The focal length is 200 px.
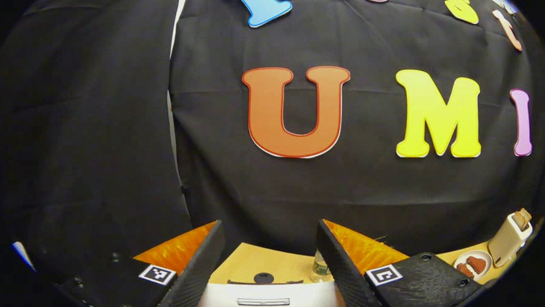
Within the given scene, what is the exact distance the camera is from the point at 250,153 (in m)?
0.58

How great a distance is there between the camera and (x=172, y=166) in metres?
0.61

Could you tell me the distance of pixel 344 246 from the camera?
0.10m

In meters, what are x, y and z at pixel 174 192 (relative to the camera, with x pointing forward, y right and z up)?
(0.625, -0.345, -0.161)

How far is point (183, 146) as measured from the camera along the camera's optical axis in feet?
2.07

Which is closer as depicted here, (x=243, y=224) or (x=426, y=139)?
(x=426, y=139)

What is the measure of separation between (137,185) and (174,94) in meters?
0.37

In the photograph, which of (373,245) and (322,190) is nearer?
(373,245)

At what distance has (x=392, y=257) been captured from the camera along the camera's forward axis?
0.265 feet

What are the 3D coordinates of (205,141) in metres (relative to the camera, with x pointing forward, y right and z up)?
(0.605, -0.215, 0.042)

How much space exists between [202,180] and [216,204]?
111 millimetres

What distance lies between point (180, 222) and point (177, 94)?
526 millimetres

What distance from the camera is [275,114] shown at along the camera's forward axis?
54.7 cm

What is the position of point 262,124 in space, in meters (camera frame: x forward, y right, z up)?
(0.561, -0.028, 0.096)

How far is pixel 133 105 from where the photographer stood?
18.73 inches

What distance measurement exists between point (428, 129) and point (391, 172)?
0.590 feet

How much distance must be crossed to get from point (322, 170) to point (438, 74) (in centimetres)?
49.9

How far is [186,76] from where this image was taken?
570mm

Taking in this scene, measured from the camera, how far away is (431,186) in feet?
1.49

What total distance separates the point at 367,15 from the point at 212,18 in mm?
533
